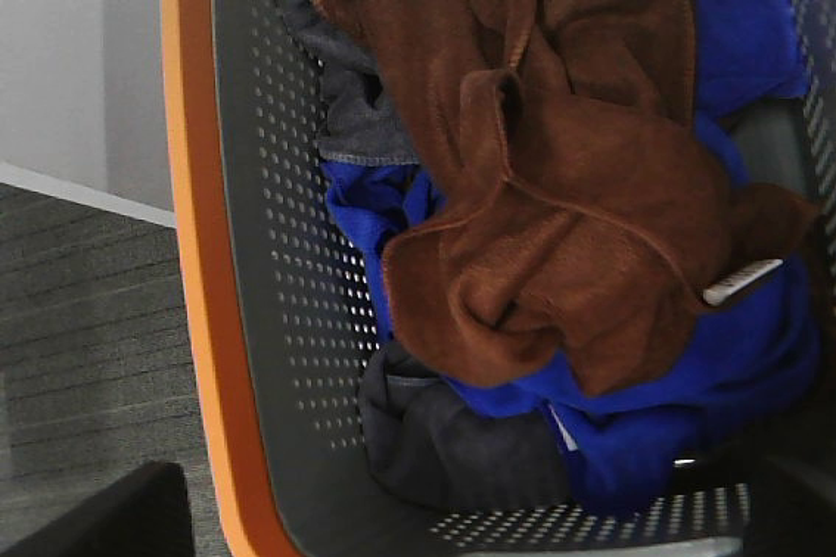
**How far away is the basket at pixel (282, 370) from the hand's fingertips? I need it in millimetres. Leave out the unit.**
234

